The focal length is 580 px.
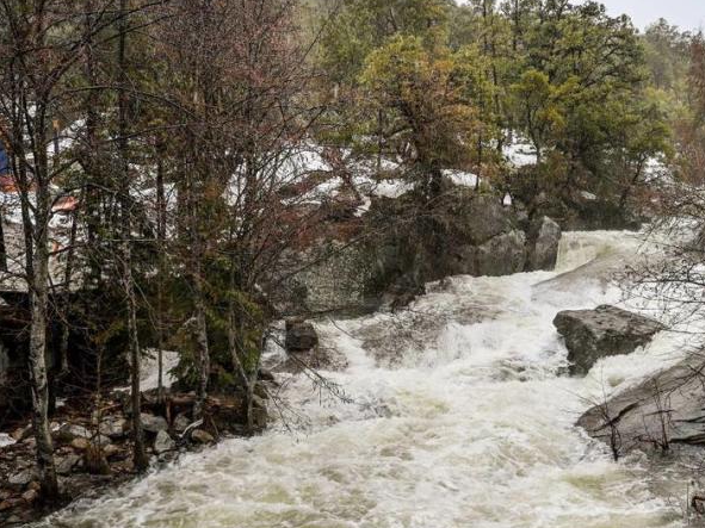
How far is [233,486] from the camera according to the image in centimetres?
800

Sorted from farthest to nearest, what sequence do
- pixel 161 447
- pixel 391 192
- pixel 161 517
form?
pixel 391 192 → pixel 161 447 → pixel 161 517

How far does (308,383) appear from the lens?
39.0 ft

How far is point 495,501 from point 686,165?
1929 centimetres

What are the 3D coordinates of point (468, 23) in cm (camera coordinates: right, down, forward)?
(686, -1403, 3485)

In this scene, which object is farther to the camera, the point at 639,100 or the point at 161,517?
the point at 639,100

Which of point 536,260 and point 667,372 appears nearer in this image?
point 667,372

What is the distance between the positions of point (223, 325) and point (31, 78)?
4876 millimetres

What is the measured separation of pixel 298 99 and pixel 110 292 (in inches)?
196

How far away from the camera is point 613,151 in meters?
25.2

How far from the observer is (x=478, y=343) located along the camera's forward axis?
14178 mm

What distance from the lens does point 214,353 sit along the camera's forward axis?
10473mm

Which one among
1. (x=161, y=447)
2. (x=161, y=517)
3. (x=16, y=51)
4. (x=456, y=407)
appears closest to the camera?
(x=16, y=51)

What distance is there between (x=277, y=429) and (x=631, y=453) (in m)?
5.87

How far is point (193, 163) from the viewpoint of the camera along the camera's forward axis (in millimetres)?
8511

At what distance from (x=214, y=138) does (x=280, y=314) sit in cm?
472

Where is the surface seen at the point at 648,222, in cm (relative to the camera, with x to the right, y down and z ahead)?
(1236, -174, 2359)

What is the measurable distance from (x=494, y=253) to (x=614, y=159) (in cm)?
1023

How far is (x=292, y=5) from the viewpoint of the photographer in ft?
33.6

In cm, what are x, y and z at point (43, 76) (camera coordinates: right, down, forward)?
(-293, -177, 596)

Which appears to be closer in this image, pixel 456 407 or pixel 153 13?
pixel 153 13

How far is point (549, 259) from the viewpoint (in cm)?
2012

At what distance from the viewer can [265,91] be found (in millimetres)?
8346
